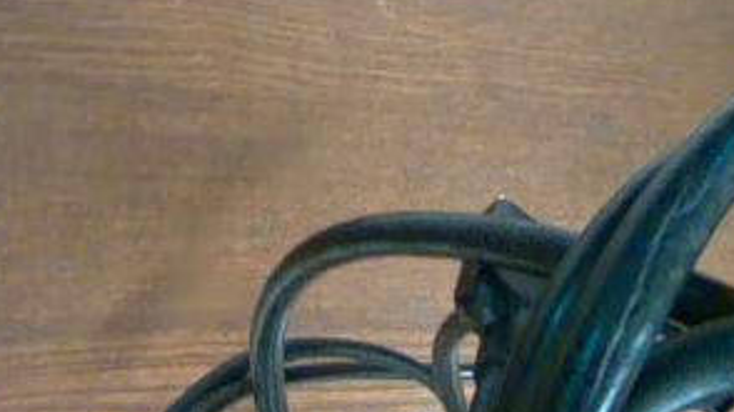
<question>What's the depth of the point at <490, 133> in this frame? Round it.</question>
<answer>47 centimetres</answer>
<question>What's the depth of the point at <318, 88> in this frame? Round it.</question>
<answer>45 centimetres</answer>
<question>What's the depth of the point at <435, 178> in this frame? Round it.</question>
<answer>46 centimetres</answer>
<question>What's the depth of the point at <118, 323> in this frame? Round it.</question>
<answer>40 centimetres</answer>
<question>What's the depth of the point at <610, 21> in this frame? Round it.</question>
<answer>51 centimetres</answer>
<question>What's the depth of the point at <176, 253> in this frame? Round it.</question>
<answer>41 centimetres</answer>
